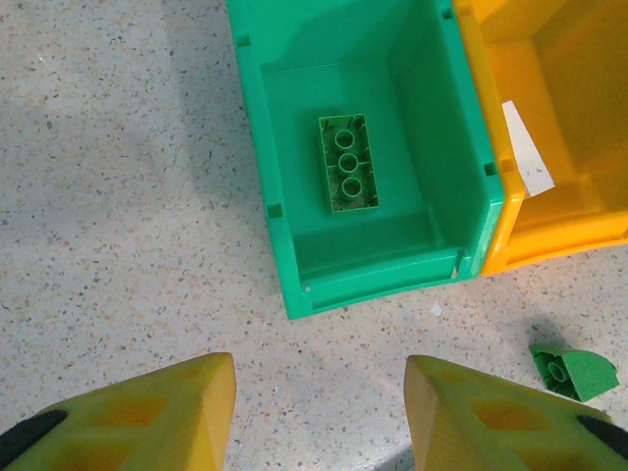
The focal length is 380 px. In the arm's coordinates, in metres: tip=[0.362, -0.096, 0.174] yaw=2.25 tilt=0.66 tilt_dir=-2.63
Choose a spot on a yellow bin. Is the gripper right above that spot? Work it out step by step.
Yellow bin: at (579, 98)
Going straight down, the gripper lands at: (289, 328)
Error right in the picture ≈ 0.200 m
Error up in the picture ≈ 0.159 m
Picture right, in the arm's axes = (cos(yaw), sin(yaw)) = (cos(2.25), sin(2.25)) = (-0.628, 0.778)
Picture up, in the arm's axes = (-sin(yaw), cos(yaw)) = (-0.778, -0.628)
Move = error right × picture right + error up × picture up = 0.200 × (-0.628, 0.778) + 0.159 × (-0.778, -0.628) = (-0.249, 0.056) m
Target = tip + move = (0.362, -0.096) + (-0.249, 0.056) = (0.113, -0.040) m
Length of the move = √((-0.249)² + 0.056²) = 0.255 m
Lined up (within 0.02 m)? 0.255 ≥ 0.02, so no
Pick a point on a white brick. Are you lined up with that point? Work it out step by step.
White brick: at (525, 157)
Going straight down, the gripper lands at: (289, 328)
Error right in the picture ≈ 0.149 m
Error up in the picture ≈ 0.110 m
Picture right, in the arm's axes = (cos(yaw), sin(yaw)) = (cos(2.25), sin(2.25)) = (-0.628, 0.778)
Picture up, in the arm's axes = (-sin(yaw), cos(yaw)) = (-0.778, -0.628)
Move = error right × picture right + error up × picture up = 0.149 × (-0.628, 0.778) + 0.110 × (-0.778, -0.628) = (-0.179, 0.047) m
Target = tip + move = (0.362, -0.096) + (-0.179, 0.047) = (0.183, -0.049) m
Length of the move = √((-0.179)² + 0.047²) = 0.185 m
Lined up (within 0.02 m)? 0.185 ≥ 0.02, so no
